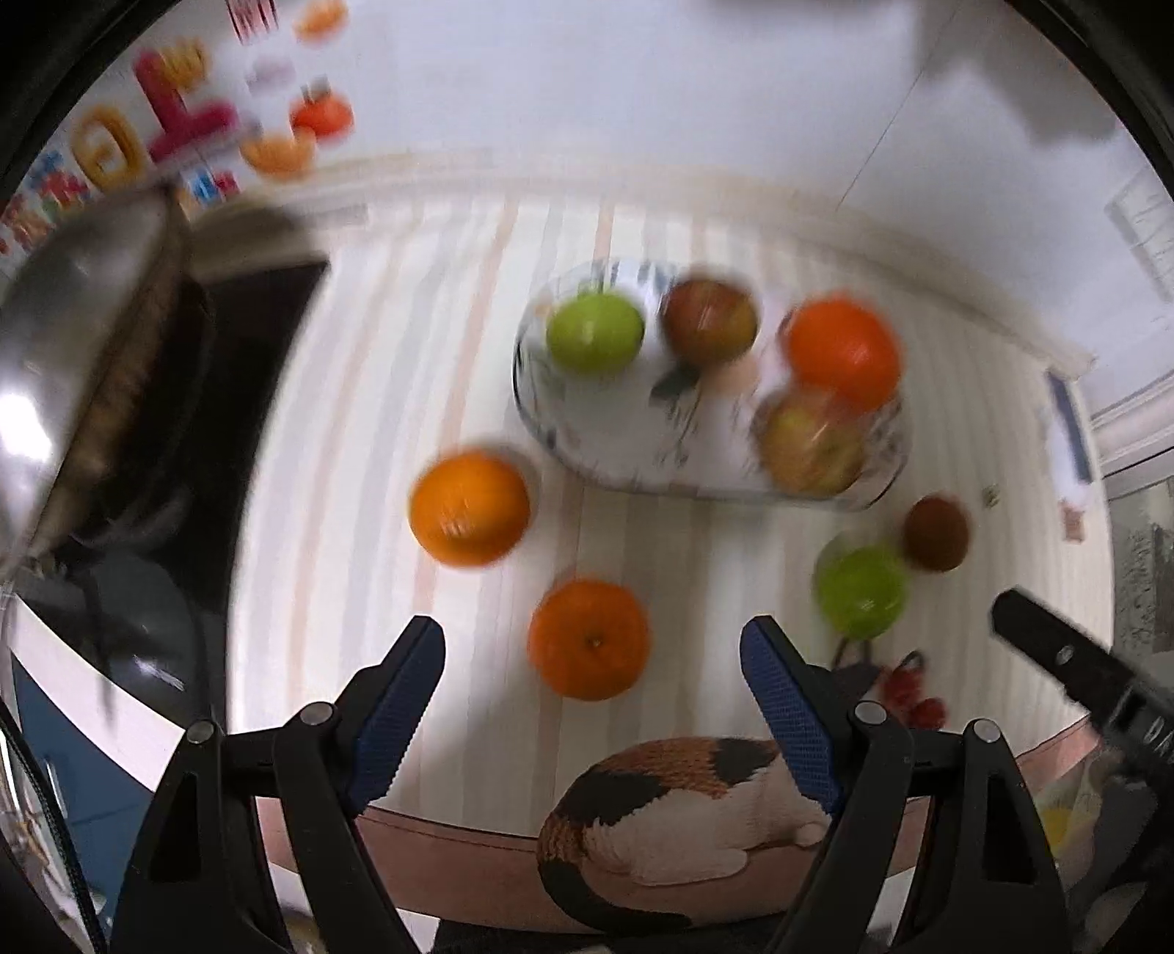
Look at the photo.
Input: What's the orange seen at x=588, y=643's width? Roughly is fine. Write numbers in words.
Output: Six centimetres.
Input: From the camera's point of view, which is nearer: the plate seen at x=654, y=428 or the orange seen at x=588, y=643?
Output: The orange.
